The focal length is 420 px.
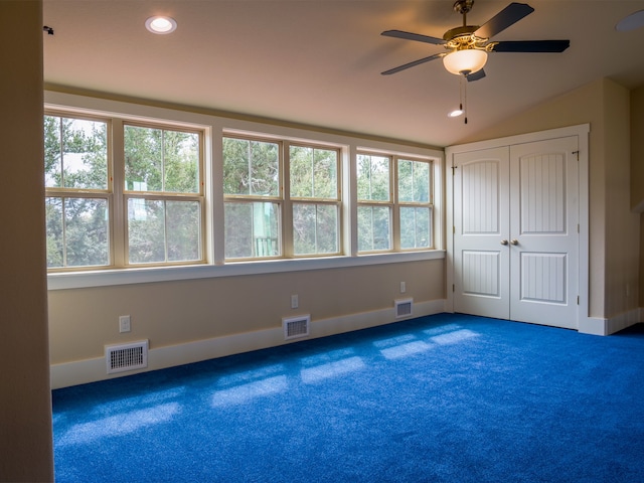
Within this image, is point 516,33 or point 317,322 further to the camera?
point 317,322

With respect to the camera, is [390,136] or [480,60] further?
[390,136]

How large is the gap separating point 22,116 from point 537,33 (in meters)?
3.56

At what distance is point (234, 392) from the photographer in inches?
117

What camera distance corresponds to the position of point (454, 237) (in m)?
5.60

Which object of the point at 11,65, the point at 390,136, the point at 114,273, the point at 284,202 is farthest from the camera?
the point at 390,136

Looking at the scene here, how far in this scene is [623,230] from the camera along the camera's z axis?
471 cm

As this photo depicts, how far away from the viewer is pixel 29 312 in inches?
43.4

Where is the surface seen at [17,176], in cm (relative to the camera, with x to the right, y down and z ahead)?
(-78, -17, 109)

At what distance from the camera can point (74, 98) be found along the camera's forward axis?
10.2 feet

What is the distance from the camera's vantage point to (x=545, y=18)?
314 cm

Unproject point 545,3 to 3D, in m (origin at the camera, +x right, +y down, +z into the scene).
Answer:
(1.58, -1.68, 2.98)

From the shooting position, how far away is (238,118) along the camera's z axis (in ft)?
12.9

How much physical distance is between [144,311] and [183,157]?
1.37m

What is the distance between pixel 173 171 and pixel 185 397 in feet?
6.20

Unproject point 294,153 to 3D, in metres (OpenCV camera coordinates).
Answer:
(-0.29, -0.92, 4.43)

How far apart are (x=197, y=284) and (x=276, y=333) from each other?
3.13 ft

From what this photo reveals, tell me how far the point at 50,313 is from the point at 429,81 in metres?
3.68

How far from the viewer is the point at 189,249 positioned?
148 inches

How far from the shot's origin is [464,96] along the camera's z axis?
432 cm

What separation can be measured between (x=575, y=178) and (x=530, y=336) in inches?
69.2

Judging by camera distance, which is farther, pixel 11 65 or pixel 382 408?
pixel 382 408

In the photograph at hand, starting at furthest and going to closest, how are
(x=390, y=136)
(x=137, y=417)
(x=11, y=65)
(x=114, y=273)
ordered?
(x=390, y=136)
(x=114, y=273)
(x=137, y=417)
(x=11, y=65)
